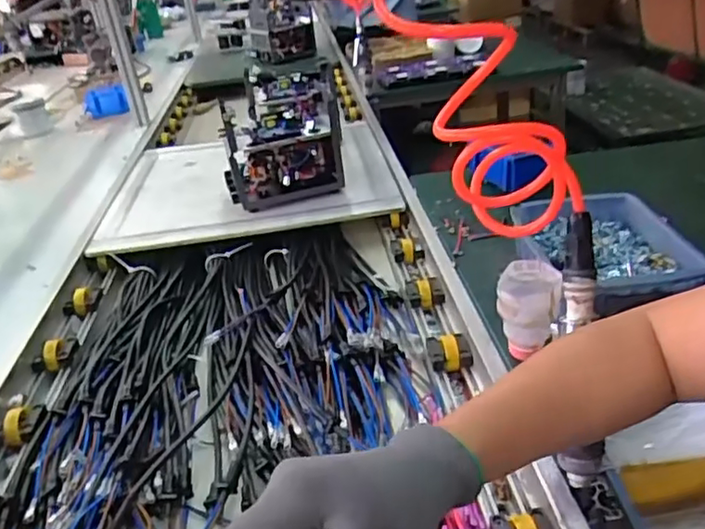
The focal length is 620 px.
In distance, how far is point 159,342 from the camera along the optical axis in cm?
94.6

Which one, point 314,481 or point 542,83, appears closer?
point 314,481

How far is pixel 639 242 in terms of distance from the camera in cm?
85.0

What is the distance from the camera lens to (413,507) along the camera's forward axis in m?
0.311

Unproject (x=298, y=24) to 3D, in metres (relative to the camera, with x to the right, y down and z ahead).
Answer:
(-0.197, -0.872, 2.238)

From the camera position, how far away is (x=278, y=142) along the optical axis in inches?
44.06

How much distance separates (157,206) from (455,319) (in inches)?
27.48

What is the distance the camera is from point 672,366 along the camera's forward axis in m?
0.401

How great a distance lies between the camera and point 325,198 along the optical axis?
1183 millimetres

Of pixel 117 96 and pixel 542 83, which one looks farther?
pixel 542 83

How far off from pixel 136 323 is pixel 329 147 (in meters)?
0.482

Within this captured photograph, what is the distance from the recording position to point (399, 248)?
3.443 feet

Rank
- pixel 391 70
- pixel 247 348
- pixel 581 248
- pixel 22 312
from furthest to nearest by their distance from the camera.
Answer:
pixel 391 70, pixel 22 312, pixel 247 348, pixel 581 248

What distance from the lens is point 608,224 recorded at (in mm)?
891

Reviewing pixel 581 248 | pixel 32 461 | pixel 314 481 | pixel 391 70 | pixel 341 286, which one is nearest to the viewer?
pixel 314 481

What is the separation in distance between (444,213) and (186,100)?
135.7cm

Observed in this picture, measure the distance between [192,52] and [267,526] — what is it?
8.536ft

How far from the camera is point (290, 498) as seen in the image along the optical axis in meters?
0.306

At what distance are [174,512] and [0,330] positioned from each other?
696 millimetres

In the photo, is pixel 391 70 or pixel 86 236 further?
pixel 391 70

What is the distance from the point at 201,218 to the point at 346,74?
3.169 feet

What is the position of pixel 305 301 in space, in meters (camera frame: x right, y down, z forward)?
(-0.072, 0.056, 0.948)

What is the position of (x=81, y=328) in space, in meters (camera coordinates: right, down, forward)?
(-0.425, 0.100, 0.964)
